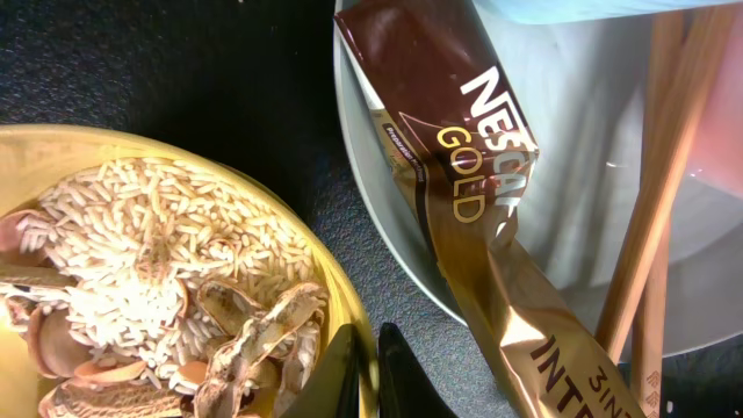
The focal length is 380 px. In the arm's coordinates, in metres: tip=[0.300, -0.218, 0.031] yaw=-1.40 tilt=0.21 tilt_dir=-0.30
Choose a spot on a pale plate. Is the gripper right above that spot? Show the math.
Pale plate: pixel (581, 221)
Going straight down, the gripper lands at: (358, 274)
Gap right in the image ≈ 0.078 m
Gap up in the image ≈ 0.020 m
Image right, in the arm's axes = (cos(yaw), sin(yaw)) = (cos(-1.40), sin(-1.40)) = (0.170, -0.985)
Image up, in the arm's axes = (-sin(yaw), cos(yaw)) = (0.985, 0.170)
Move = gap right × image right + gap up × image up = 0.078 × (0.170, -0.985) + 0.020 × (0.985, 0.170) = (0.033, -0.073) m
Target = tip + move = (0.300, -0.218) + (0.033, -0.073) = (0.333, -0.291) m
Length of the move = √(0.033² + (-0.073)²) = 0.080 m
Lined up (within 0.02 m)? 0.080 ≥ 0.02, so no
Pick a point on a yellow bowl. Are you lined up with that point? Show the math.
Yellow bowl: pixel (304, 249)
Going straight down, the gripper lands at: (358, 274)
Gap right in the image ≈ -0.017 m
Gap up in the image ≈ 0.017 m
Image right, in the arm's axes = (cos(yaw), sin(yaw)) = (cos(-1.40), sin(-1.40)) = (0.170, -0.985)
Image up, in the arm's axes = (-sin(yaw), cos(yaw)) = (0.985, 0.170)
Move = gap right × image right + gap up × image up = -0.017 × (0.170, -0.985) + 0.017 × (0.985, 0.170) = (0.014, 0.020) m
Target = tip + move = (0.300, -0.218) + (0.014, 0.020) = (0.314, -0.198) m
Length of the move = √(0.014² + 0.020²) = 0.024 m
Lined up (within 0.02 m)? 0.024 ≥ 0.02, so no
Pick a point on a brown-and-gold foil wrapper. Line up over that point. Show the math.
Brown-and-gold foil wrapper: pixel (464, 174)
Going straight down, the gripper lands at: (358, 274)
Gap right in the image ≈ 0.027 m
Gap up in the image ≈ 0.040 m
Image right, in the arm's axes = (cos(yaw), sin(yaw)) = (cos(-1.40), sin(-1.40)) = (0.170, -0.985)
Image up, in the arm's axes = (-sin(yaw), cos(yaw)) = (0.985, 0.170)
Move = gap right × image right + gap up × image up = 0.027 × (0.170, -0.985) + 0.040 × (0.985, 0.170) = (0.044, -0.020) m
Target = tip + move = (0.300, -0.218) + (0.044, -0.020) = (0.344, -0.238) m
Length of the move = √(0.044² + (-0.020)²) = 0.048 m
Lined up already (within 0.02 m)? 0.048 ≥ 0.02, so no
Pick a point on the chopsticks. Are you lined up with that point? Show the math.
Chopsticks: pixel (650, 233)
Going straight down, the gripper lands at: (358, 274)
Gap right in the image ≈ 0.079 m
Gap up in the image ≈ 0.025 m
Image right, in the arm's axes = (cos(yaw), sin(yaw)) = (cos(-1.40), sin(-1.40)) = (0.170, -0.985)
Image up, in the arm's axes = (-sin(yaw), cos(yaw)) = (0.985, 0.170)
Move = gap right × image right + gap up × image up = 0.079 × (0.170, -0.985) + 0.025 × (0.985, 0.170) = (0.038, -0.074) m
Target = tip + move = (0.300, -0.218) + (0.038, -0.074) = (0.338, -0.292) m
Length of the move = √(0.038² + (-0.074)²) = 0.083 m
Lined up (within 0.02 m)? 0.083 ≥ 0.02, so no
